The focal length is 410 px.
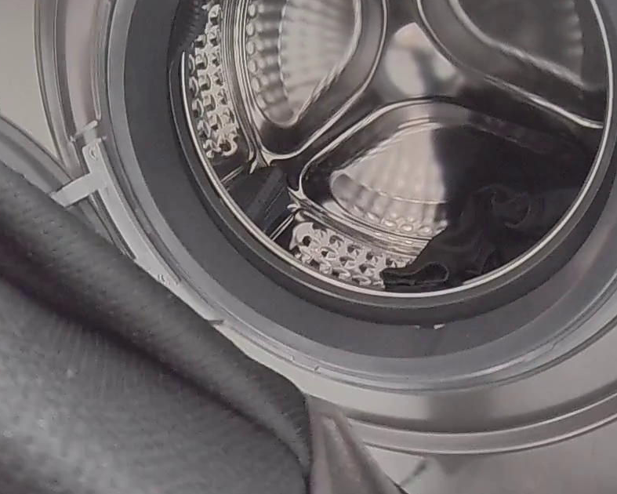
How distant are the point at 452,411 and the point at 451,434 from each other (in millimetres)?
21

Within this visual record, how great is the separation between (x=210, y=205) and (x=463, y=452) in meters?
0.269

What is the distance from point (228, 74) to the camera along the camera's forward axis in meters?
0.504

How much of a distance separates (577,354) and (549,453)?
0.088 meters

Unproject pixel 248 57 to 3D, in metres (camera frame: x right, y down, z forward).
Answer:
(-0.079, -0.250, 0.500)

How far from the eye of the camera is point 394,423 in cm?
30.3

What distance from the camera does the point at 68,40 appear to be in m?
0.235

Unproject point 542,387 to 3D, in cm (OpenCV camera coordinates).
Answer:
(14.3, 9.0, 23.1)

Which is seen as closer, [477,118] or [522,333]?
[522,333]

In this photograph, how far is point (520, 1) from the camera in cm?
34.7

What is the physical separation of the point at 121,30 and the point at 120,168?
10.0cm

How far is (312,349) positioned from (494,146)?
1.038 ft

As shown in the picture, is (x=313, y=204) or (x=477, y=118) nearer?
(x=477, y=118)

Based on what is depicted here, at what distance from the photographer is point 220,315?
0.314 meters

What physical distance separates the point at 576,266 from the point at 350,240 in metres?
0.363

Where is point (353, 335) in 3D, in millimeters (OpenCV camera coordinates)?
(33, 64, 295)

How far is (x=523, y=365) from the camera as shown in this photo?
8.50 inches

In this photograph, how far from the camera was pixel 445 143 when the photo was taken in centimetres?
45.8

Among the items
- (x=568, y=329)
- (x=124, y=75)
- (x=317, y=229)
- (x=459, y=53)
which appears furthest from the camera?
(x=317, y=229)

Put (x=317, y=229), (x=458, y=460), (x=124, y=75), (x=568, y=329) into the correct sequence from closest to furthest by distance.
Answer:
(x=568, y=329)
(x=124, y=75)
(x=458, y=460)
(x=317, y=229)

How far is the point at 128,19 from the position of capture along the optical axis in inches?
8.00

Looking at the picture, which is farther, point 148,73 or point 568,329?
point 148,73

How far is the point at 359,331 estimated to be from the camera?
30.2 cm
